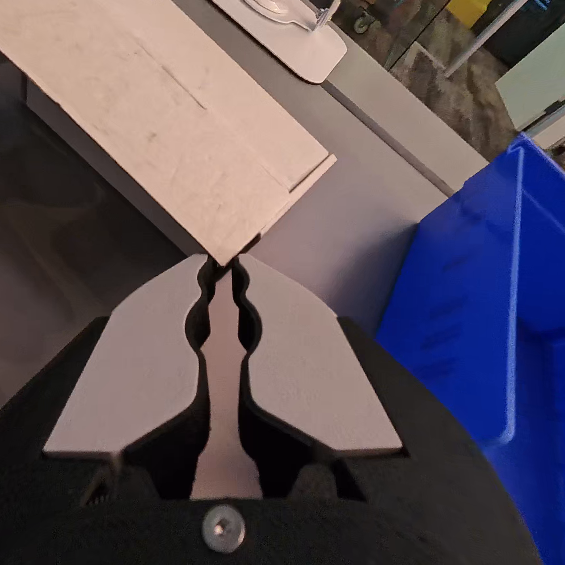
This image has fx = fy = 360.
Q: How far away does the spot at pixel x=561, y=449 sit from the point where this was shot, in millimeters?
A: 326 mm.
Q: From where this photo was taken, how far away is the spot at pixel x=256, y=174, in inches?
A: 5.9 in.
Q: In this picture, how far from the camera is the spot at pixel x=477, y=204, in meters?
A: 0.281 m.
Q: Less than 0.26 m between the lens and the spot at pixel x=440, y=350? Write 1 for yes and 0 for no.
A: 1
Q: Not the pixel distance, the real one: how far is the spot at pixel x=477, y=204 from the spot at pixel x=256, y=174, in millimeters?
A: 197 mm.
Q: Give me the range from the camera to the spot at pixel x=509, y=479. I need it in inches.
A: 11.0 in.
